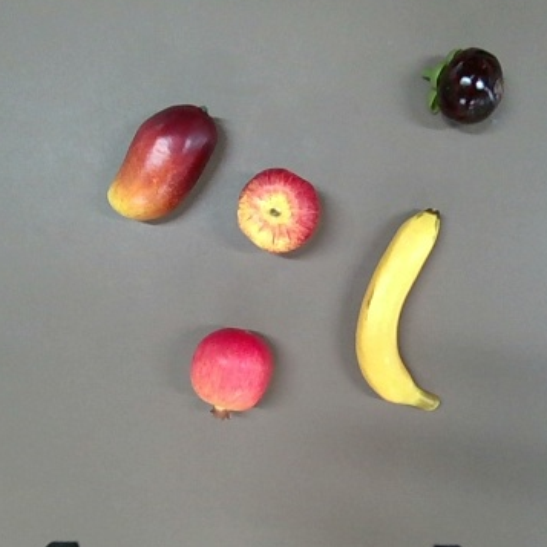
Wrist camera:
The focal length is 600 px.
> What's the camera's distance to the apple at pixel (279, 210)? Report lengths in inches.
20.3
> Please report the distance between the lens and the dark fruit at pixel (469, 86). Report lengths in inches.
19.7
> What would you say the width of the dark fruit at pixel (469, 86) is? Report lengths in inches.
2.2
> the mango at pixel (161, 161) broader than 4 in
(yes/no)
No.
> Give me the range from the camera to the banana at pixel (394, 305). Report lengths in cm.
55.2
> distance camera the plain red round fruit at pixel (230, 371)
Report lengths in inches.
21.2
